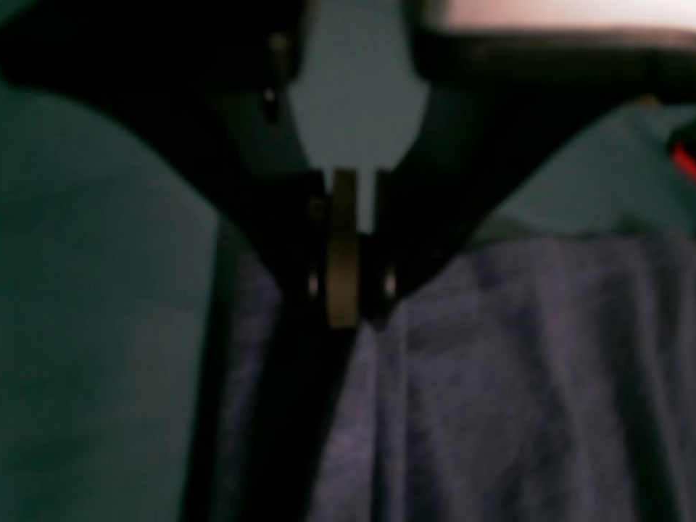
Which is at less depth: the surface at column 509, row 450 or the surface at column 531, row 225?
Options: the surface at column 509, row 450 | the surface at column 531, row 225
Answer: the surface at column 509, row 450
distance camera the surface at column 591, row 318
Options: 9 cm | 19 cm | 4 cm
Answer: 19 cm
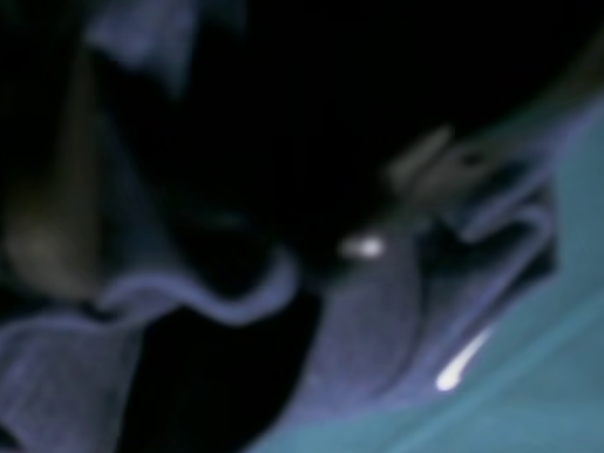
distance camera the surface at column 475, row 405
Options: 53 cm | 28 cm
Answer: 28 cm
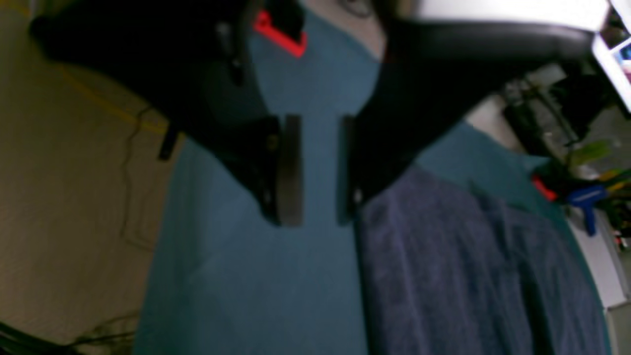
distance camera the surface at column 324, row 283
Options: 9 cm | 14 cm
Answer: 14 cm
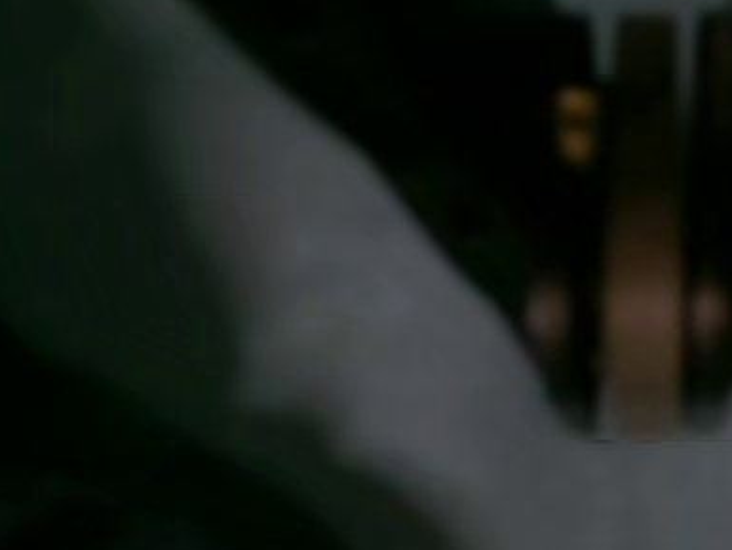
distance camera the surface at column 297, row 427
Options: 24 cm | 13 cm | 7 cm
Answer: 13 cm
